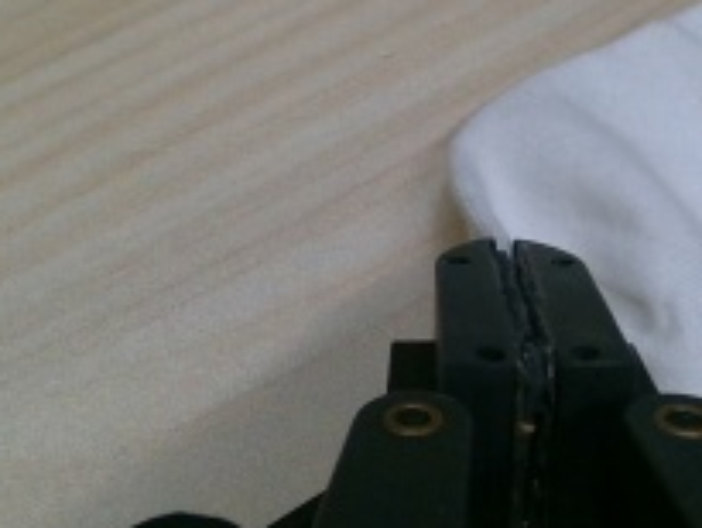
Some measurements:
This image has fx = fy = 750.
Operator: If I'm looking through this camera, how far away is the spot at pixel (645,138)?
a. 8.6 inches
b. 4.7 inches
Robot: b. 4.7 inches
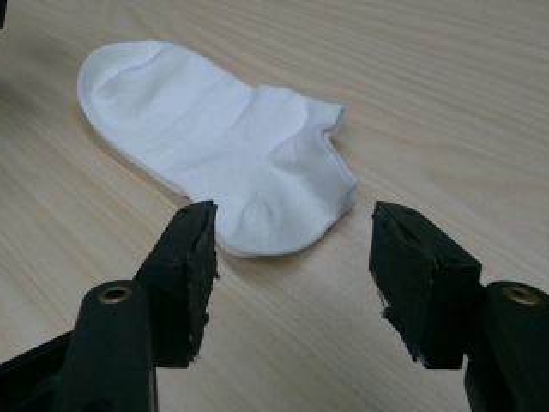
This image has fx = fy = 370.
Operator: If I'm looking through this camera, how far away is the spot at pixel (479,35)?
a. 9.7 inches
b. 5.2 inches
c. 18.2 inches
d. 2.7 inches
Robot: a. 9.7 inches
